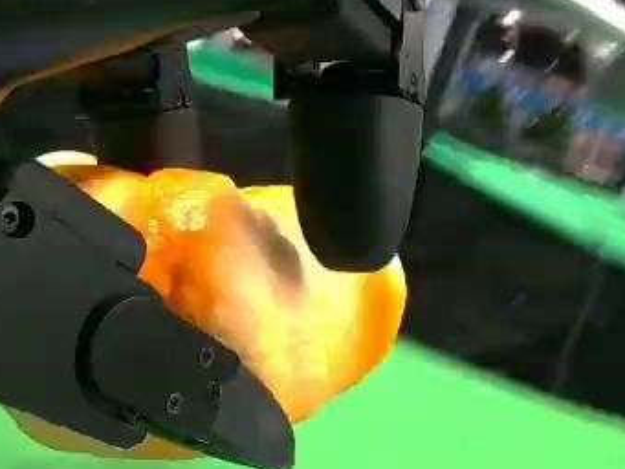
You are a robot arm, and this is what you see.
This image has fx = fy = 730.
Looking at the spot at (32, 449) and the spot at (616, 255), what sits nearer the lens is the spot at (32, 449).
The real-world distance between the spot at (32, 449) and the spot at (580, 277) is approximately 67.4 cm.
In this image, the depth of the spot at (468, 286) is roughly 81.6 cm.
The camera sees the spot at (398, 462) at a depth of 30.4 cm.
Measured in 3D, the distance from the spot at (349, 246) to the spot at (616, 255) is 71.8 cm.
Out of the spot at (349, 246) and the spot at (609, 26), the one further from the camera is the spot at (609, 26).
